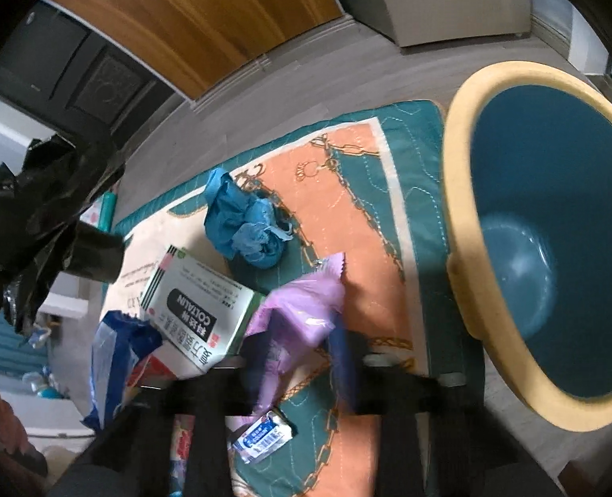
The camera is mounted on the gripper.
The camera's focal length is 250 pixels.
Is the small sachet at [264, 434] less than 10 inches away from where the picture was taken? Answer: yes
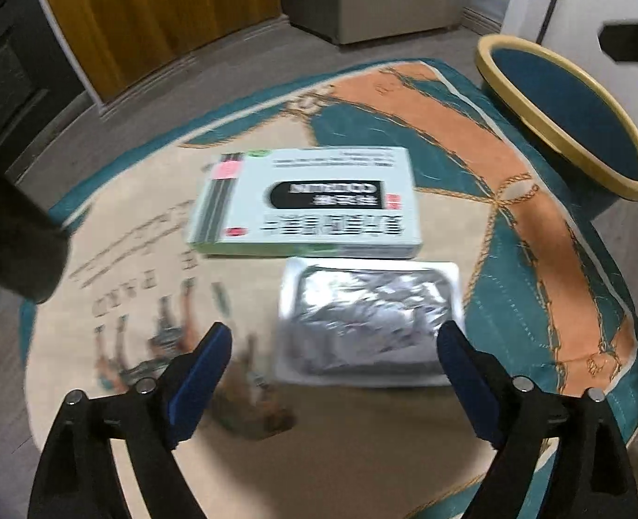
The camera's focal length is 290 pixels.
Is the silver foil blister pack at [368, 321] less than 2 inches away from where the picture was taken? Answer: no
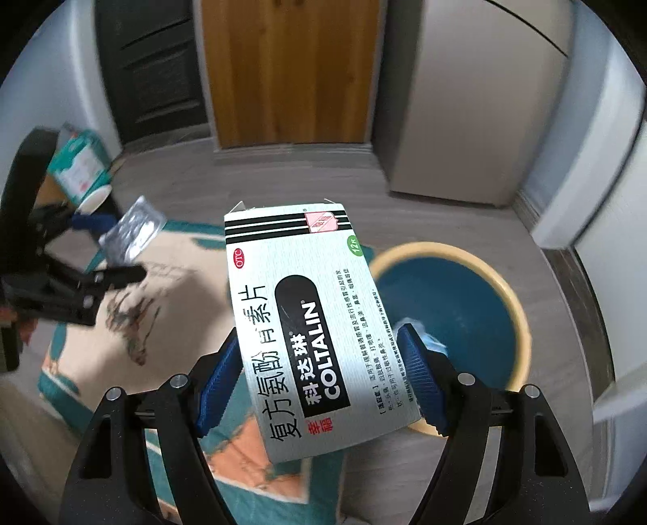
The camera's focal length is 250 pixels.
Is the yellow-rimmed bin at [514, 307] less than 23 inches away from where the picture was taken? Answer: yes
